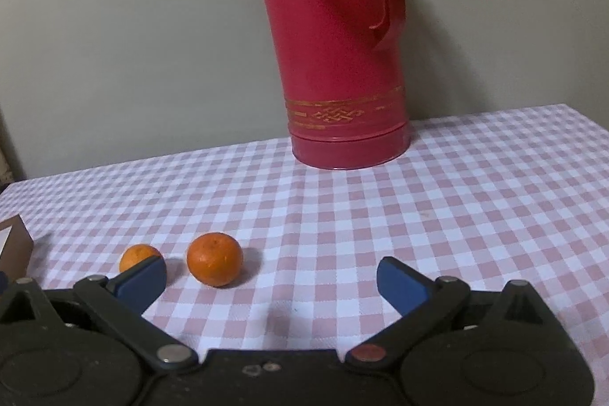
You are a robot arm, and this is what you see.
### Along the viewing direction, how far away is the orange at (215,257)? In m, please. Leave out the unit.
0.227

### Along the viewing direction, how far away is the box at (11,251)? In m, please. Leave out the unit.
0.275

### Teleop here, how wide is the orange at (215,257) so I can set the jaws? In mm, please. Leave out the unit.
41

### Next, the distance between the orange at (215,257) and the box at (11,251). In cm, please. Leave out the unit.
25.4

